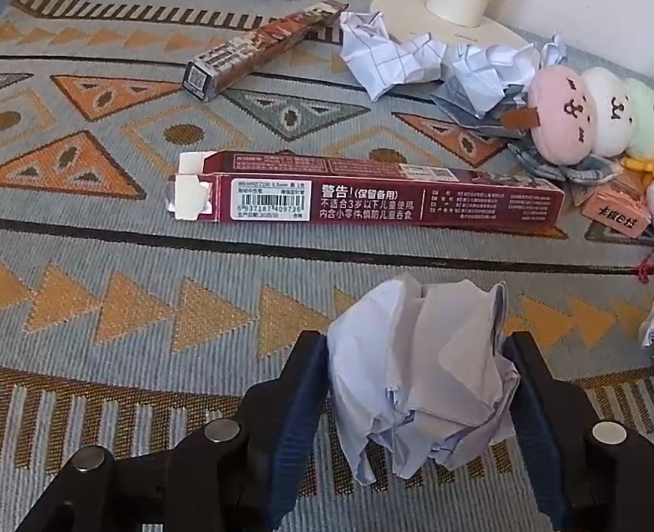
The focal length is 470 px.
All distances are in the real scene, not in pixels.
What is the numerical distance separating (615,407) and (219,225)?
0.562ft

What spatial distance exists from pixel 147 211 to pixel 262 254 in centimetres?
4.9

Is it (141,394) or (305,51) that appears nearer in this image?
(141,394)

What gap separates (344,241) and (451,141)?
0.106m

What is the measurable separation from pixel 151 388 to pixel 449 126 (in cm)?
21.3

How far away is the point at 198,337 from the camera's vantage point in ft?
0.473

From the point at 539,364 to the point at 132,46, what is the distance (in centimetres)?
27.5

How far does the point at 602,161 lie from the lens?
21.6 cm

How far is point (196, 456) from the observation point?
0.076 metres

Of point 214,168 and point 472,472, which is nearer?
point 472,472

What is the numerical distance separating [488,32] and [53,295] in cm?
36.9

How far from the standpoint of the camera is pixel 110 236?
16.0cm

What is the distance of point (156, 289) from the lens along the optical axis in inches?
5.97

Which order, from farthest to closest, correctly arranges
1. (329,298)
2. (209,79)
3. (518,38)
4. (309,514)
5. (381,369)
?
(518,38)
(209,79)
(329,298)
(309,514)
(381,369)

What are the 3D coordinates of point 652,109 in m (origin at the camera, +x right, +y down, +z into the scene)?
(0.192, -0.092, 0.216)

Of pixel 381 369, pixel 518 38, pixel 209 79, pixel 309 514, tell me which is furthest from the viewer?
pixel 518 38

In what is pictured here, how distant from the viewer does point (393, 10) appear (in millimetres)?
320

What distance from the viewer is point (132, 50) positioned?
9.53 inches

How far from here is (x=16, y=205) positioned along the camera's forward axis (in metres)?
0.158

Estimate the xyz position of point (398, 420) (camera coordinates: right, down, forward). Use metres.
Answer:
(0.014, 0.032, 0.091)

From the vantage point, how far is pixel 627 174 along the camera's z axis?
23.3 cm

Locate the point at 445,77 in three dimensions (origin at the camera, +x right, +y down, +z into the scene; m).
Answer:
(0.069, -0.113, 0.254)

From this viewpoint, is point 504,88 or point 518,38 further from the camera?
point 518,38
